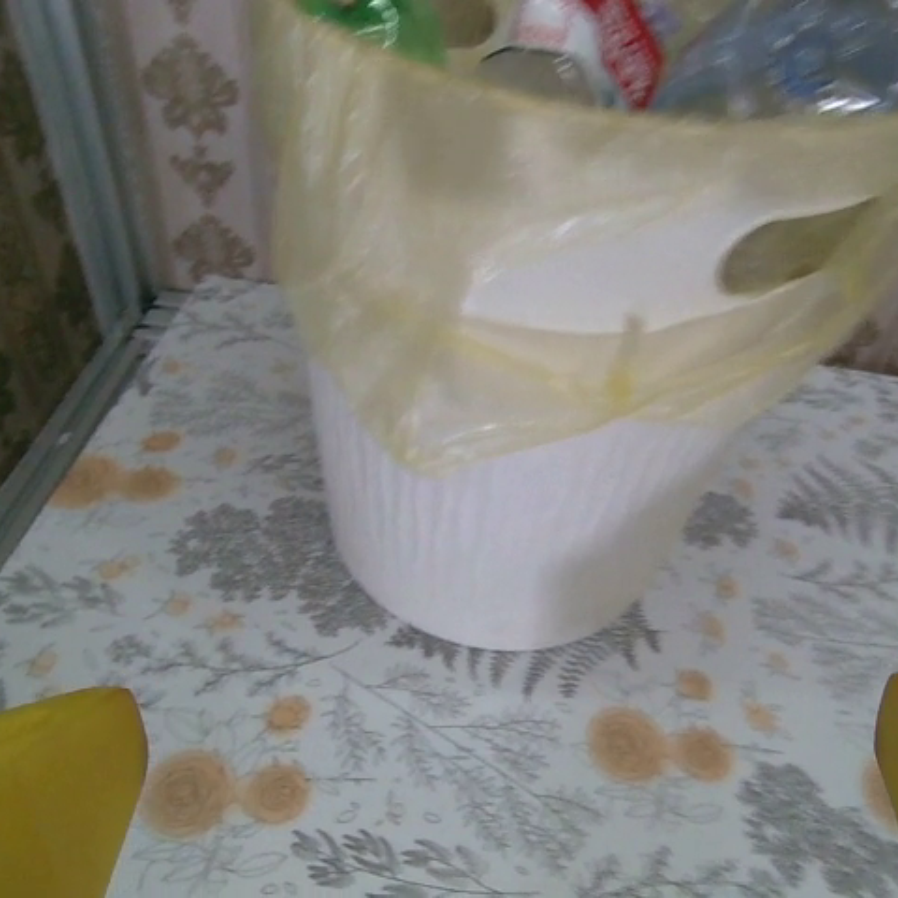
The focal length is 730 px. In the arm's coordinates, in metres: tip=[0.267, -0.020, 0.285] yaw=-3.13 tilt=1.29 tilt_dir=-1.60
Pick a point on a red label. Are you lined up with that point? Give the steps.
Red label: pixel (631, 55)
Where the gripper would land, going straight down: below the picture
Offset right in the picture ≈ 0.053 m
Offset up in the picture ≈ 0.272 m
Picture right, in the arm's axes = (cos(yaw), sin(yaw)) = (cos(-3.13), sin(-3.13)) = (-1.000, -0.012)
Picture up, in the arm's axes = (-sin(yaw), cos(yaw)) = (0.012, -1.000)
Move = offset right × picture right + offset up × picture up = 0.053 × (-1.000, -0.012) + 0.272 × (0.012, -1.000) = (-0.050, -0.273) m
Target = tip + move = (0.267, -0.020) + (-0.050, -0.273) = (0.217, -0.293) m
Length of the move = √((-0.050)² + (-0.273)²) = 0.278 m
Lined up (within 0.02 m)? 0.278 ≥ 0.02, so no
